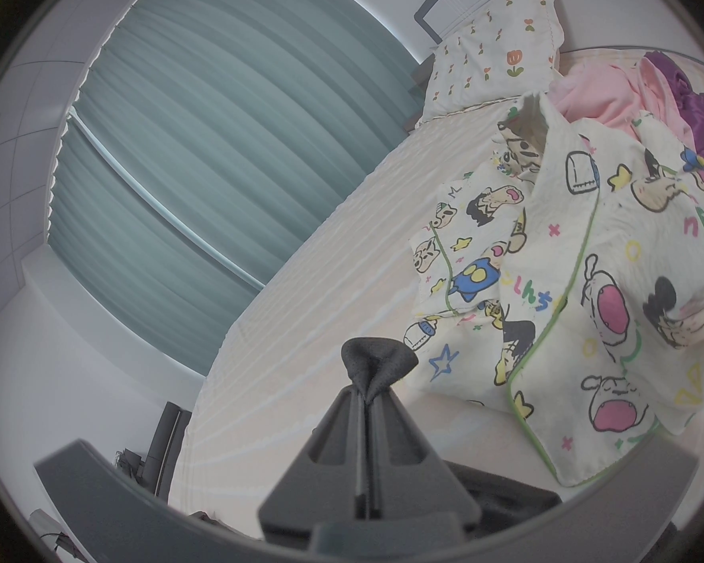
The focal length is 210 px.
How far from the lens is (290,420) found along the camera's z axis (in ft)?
0.823

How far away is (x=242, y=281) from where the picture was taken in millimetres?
1449

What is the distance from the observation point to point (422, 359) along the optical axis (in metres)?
0.155

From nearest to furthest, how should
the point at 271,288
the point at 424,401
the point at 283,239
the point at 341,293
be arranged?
the point at 424,401 → the point at 341,293 → the point at 271,288 → the point at 283,239

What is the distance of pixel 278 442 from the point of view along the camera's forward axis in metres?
0.236

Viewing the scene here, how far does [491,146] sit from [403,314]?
0.345m

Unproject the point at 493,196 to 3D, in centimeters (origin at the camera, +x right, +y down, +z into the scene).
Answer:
(13.9, -8.4, 16.9)

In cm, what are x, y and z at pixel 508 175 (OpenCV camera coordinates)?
(16.0, -10.9, 16.3)

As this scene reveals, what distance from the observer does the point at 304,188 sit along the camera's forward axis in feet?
3.889

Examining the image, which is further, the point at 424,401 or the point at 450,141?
the point at 450,141

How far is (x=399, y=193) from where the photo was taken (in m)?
0.457

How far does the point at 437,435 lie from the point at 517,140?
8.26 inches

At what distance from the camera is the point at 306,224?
4.273 feet

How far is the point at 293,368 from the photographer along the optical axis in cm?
33.1

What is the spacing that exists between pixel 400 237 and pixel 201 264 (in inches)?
61.29

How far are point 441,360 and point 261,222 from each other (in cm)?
136.7

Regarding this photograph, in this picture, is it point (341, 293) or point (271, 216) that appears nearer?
point (341, 293)

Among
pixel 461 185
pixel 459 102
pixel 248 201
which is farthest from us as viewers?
pixel 248 201

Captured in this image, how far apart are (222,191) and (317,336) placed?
126.9 cm

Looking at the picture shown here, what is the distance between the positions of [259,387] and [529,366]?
0.455m

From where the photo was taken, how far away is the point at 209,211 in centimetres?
116.3

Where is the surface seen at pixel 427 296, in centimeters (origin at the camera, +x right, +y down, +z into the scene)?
(7.5, 1.5, 19.8)

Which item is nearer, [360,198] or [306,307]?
[306,307]
